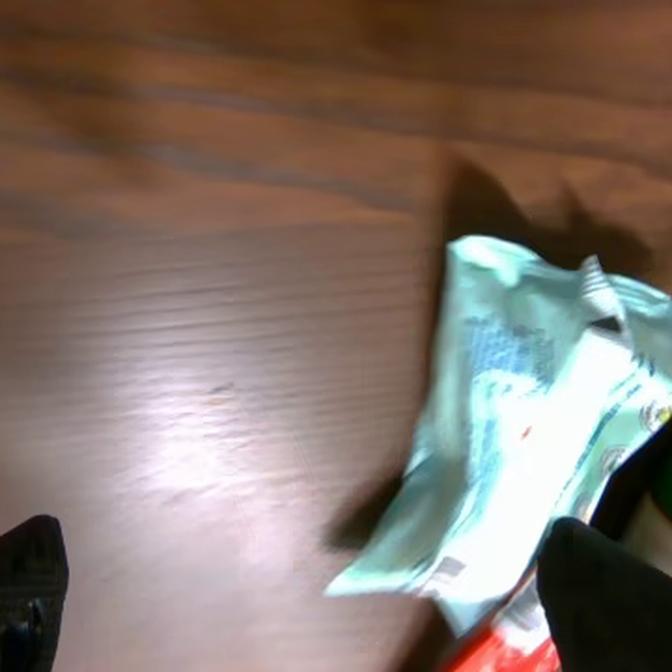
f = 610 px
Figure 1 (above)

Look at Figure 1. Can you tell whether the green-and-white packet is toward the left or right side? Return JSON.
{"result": "right"}
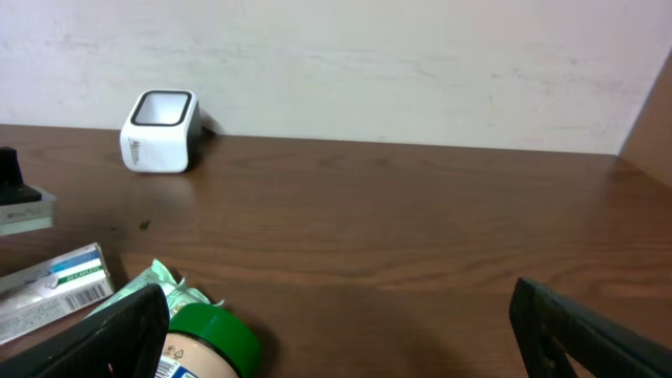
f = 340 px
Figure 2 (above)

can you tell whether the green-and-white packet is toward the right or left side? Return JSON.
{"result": "left"}
